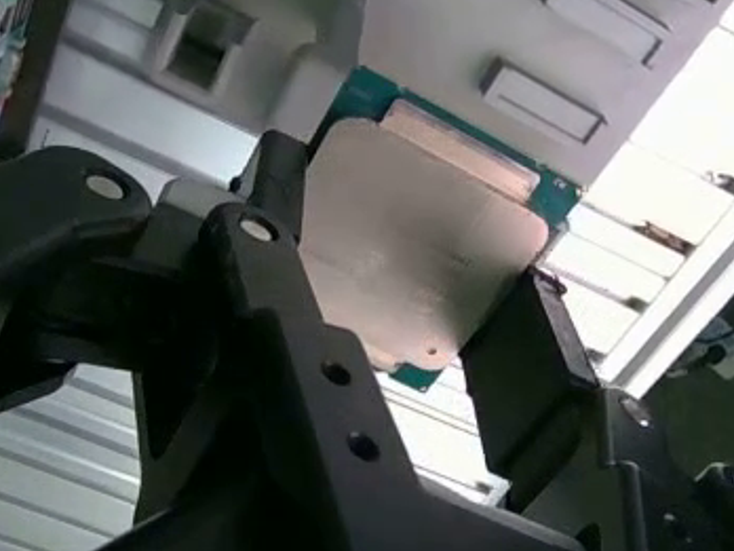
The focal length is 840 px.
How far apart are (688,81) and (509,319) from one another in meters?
0.290

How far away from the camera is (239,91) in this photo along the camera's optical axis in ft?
1.279

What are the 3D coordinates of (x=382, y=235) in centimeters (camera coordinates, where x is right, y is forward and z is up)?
(0.3, 14.3, 0.7)

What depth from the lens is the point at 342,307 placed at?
5.92 inches

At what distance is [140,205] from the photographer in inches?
4.08

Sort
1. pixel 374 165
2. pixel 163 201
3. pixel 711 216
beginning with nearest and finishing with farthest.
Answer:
pixel 163 201
pixel 374 165
pixel 711 216

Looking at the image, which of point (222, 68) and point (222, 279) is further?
point (222, 68)

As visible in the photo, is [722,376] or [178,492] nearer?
[178,492]

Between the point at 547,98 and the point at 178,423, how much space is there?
313mm

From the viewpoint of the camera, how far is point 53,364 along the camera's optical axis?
0.101 metres

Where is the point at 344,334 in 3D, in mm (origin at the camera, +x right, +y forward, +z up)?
(-3, 94, -7)

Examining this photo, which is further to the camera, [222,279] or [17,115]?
[17,115]

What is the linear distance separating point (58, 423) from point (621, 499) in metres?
0.474

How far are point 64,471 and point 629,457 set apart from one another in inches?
19.49

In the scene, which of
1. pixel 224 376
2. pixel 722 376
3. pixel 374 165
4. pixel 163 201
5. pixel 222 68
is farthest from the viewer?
pixel 722 376

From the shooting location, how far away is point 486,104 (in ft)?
1.279

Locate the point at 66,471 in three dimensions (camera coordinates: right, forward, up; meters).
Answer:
(-0.195, 0.533, -0.127)

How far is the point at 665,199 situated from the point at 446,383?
6.24 inches

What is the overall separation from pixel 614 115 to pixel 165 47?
0.205 meters

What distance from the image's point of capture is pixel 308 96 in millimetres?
245

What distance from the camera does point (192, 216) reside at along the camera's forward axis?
4.58 inches

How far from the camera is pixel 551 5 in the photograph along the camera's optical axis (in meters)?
0.355

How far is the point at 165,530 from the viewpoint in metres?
0.070
